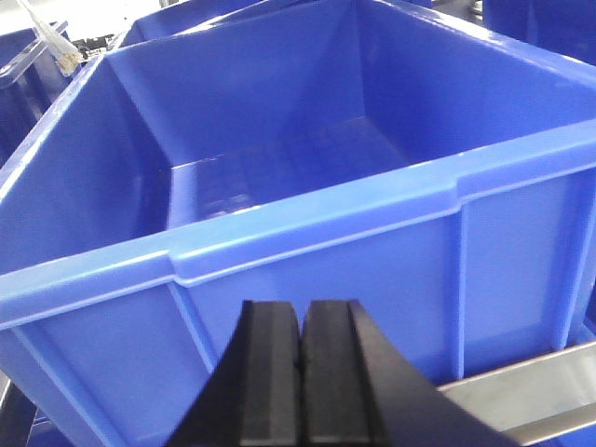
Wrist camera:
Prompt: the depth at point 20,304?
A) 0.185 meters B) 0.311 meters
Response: A

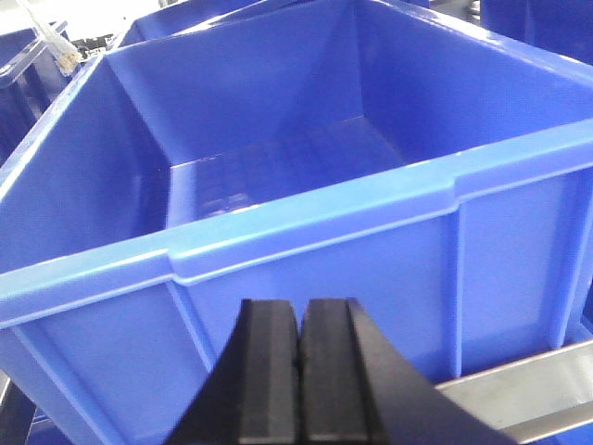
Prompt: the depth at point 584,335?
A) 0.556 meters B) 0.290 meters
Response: B

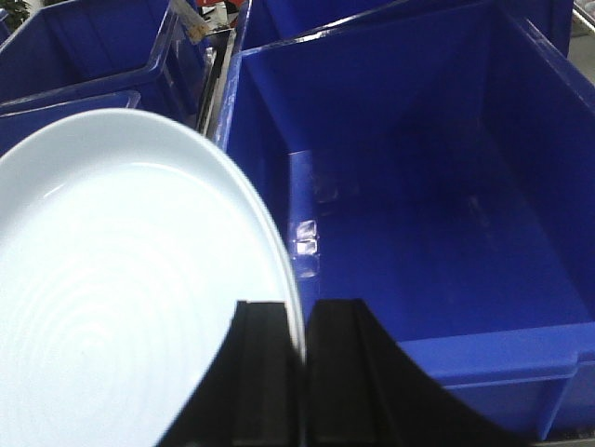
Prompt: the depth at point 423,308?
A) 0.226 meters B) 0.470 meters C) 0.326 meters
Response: B

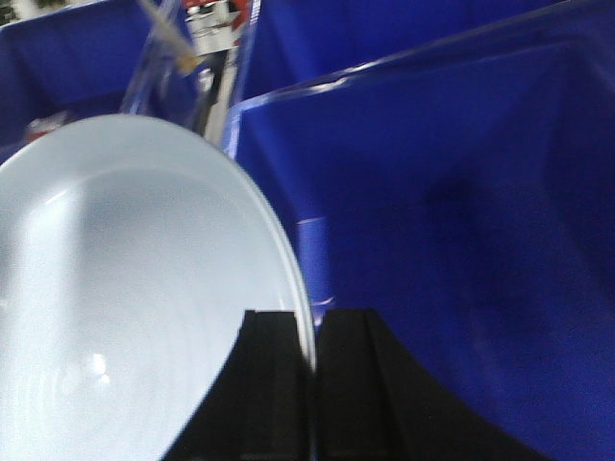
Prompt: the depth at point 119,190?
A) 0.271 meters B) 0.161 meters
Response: B

